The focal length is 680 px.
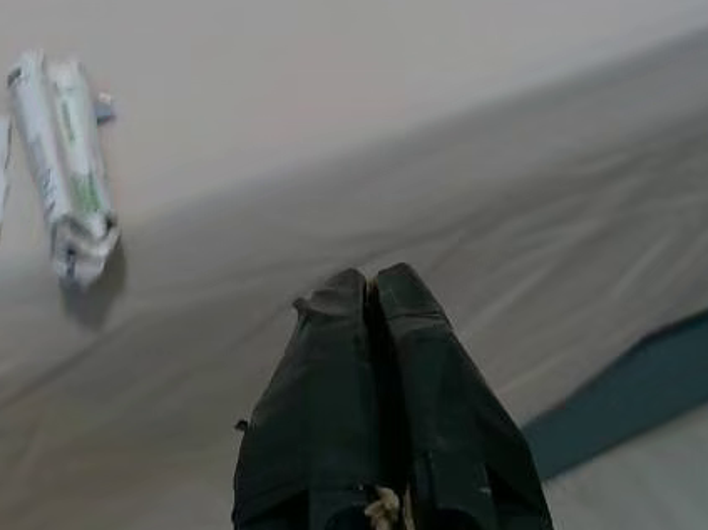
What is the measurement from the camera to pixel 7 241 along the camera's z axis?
0.24 m

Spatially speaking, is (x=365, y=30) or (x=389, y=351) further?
(x=365, y=30)

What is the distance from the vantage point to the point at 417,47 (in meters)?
0.32

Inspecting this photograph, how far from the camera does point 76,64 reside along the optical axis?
30.3cm

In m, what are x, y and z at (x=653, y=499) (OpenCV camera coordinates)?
(0.251, 0.196, 0.606)

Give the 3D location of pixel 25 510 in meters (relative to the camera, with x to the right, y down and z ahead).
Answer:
(-0.140, 0.105, 0.286)

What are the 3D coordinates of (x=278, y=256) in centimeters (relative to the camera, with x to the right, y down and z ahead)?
(-3.1, -0.4, 27.6)

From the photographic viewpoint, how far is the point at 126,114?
0.952 feet

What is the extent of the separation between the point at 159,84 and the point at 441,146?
0.13 metres

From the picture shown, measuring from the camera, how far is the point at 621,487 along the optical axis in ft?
2.00

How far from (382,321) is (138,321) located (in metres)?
0.19

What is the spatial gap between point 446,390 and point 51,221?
0.20 meters

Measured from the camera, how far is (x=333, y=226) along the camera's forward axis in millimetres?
283

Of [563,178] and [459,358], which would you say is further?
[563,178]

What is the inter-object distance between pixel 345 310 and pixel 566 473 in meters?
0.59

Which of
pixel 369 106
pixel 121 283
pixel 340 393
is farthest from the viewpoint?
pixel 369 106

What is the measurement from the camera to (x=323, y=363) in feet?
0.25

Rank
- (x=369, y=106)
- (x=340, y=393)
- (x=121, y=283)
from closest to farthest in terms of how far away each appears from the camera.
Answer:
(x=340, y=393) → (x=121, y=283) → (x=369, y=106)

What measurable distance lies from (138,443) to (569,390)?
0.937 ft

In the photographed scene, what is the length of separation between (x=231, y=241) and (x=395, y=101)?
0.319 feet

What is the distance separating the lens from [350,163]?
0.928 ft

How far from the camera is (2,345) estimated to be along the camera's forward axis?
239 millimetres

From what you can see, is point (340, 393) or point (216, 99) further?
point (216, 99)
